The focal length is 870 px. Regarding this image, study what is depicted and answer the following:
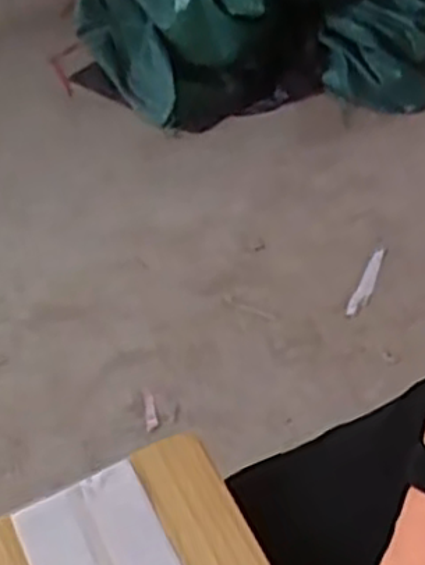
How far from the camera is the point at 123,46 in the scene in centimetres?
148.7

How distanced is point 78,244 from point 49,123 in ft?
0.820

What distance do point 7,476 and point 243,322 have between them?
0.357 meters

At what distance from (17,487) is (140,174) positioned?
495mm

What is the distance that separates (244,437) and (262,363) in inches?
4.25

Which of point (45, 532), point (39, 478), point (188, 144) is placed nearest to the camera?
point (45, 532)

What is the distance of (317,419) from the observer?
3.553 feet

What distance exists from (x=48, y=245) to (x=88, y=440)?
311mm

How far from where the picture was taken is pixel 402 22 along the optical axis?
136.5 centimetres

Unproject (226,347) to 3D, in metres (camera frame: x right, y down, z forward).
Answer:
(0.019, 0.086, 1.155)

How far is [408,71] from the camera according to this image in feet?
4.493

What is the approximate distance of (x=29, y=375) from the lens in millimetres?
1130

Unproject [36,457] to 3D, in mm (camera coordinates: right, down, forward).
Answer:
(-211, 211, 1067)

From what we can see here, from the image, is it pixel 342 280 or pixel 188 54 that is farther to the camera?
pixel 188 54

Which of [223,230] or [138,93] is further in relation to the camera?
[138,93]

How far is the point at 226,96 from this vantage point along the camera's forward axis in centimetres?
145.7

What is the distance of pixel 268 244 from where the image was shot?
124.4cm

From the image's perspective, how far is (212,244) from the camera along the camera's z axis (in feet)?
4.061

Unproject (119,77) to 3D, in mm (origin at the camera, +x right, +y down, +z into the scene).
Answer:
(-154, -342, 1455)

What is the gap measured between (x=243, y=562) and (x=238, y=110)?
3.476 ft

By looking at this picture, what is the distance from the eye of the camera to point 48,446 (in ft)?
3.529

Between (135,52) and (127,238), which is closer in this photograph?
(127,238)

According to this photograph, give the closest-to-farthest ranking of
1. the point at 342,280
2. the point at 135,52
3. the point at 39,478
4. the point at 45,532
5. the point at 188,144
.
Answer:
the point at 45,532, the point at 39,478, the point at 342,280, the point at 188,144, the point at 135,52
